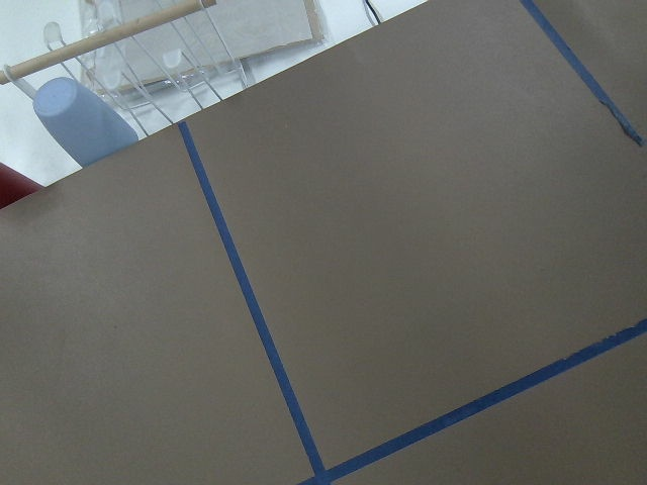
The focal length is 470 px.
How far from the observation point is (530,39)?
0.499 meters

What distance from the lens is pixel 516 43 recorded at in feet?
1.642

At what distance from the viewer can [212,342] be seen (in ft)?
1.500

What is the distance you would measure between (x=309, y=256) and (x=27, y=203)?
33.6 cm

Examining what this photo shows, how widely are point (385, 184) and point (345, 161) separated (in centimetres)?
5.0

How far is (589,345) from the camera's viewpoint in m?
0.406

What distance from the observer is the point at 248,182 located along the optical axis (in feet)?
1.643

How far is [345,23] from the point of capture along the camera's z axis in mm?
661

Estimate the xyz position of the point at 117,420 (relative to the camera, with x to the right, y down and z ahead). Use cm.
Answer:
(-19.7, 16.8, 44.9)

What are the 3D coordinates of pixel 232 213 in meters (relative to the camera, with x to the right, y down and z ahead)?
(-0.096, -0.033, 0.493)

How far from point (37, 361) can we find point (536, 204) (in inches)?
20.46

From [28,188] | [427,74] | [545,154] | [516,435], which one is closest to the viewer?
[516,435]

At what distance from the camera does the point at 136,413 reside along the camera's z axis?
448 millimetres

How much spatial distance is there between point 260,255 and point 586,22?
0.423 m

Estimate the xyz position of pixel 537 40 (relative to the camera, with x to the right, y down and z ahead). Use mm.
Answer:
(226, -217, 498)

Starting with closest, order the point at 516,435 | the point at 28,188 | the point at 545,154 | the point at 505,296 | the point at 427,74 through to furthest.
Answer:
the point at 516,435, the point at 505,296, the point at 545,154, the point at 427,74, the point at 28,188

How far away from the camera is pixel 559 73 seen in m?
0.483

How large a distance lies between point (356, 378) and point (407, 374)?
0.047m

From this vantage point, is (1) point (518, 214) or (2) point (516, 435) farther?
(1) point (518, 214)

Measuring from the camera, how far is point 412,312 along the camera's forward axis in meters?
0.437

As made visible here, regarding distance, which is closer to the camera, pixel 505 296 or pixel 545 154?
pixel 505 296

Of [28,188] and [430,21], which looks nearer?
[430,21]

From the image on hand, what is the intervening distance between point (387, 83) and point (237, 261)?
25.0cm
